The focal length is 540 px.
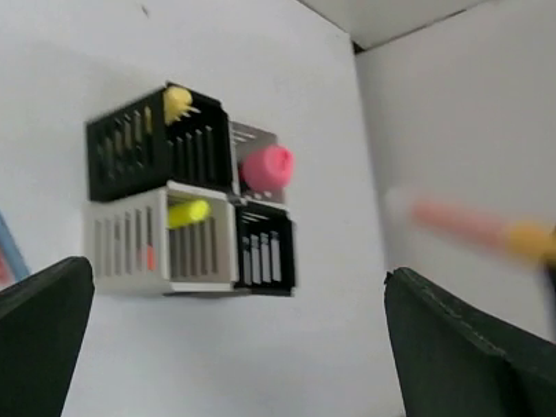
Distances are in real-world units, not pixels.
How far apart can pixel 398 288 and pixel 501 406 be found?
59 millimetres

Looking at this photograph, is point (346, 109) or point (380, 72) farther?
point (380, 72)

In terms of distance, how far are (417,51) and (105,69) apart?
66.9 cm

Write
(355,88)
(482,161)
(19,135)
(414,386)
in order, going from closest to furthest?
(414,386) < (19,135) < (482,161) < (355,88)

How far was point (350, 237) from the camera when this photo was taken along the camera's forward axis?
880 millimetres

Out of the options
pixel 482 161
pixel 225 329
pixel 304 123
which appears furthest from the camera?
pixel 482 161

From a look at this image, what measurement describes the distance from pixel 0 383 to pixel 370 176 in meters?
0.926

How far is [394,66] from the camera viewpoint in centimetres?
104.3

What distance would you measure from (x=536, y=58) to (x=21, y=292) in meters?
0.947

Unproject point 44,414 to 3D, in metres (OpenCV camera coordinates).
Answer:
(-0.052, 0.046, 0.117)

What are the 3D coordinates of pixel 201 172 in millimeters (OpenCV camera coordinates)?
(-71, -33, 499)

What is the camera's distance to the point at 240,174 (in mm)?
521

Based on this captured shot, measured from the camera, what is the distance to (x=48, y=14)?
48.3 centimetres

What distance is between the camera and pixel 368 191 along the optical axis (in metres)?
0.967

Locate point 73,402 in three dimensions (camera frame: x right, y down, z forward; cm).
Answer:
(-16.7, 15.8, 43.0)

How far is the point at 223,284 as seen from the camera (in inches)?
17.69

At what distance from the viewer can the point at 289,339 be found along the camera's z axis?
0.692 meters

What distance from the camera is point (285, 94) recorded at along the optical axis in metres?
0.800

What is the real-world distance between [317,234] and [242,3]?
0.343 meters

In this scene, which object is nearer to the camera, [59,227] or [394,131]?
[59,227]

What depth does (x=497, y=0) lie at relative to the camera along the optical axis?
3.058 feet

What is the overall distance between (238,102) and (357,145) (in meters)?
0.329

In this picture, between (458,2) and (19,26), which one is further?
(458,2)
